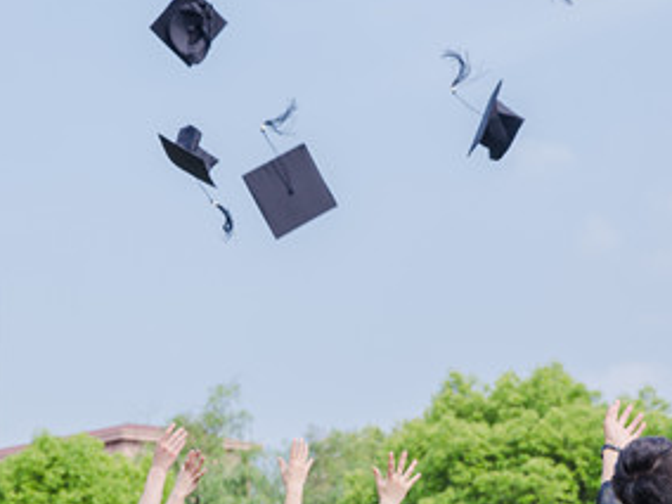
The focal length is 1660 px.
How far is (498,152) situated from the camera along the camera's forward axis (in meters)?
9.82

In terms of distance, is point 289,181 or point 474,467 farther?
point 474,467

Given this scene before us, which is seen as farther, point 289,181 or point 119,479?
point 119,479

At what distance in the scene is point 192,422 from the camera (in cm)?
3850

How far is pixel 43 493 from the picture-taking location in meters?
30.8

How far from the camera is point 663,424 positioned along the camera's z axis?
1129 inches

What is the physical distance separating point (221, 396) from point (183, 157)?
29.3 meters

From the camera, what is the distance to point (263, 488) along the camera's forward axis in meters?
37.9

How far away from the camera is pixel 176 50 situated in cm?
993

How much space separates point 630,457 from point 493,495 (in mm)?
24939

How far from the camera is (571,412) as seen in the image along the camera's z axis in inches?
1157

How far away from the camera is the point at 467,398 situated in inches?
1205

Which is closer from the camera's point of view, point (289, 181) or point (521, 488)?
point (289, 181)

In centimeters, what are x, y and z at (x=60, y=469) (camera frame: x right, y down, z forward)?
(-515, 406, 3107)

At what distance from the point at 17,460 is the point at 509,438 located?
30.2ft

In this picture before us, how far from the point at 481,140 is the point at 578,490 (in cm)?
2028

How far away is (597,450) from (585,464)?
0.36 meters

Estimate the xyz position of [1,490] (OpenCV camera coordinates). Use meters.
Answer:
(-6.28, 4.48, 31.22)

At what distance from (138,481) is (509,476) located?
7883 millimetres

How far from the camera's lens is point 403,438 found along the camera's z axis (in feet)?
104

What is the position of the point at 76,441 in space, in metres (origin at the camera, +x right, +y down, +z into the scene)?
(-4.91, 3.58, 31.49)
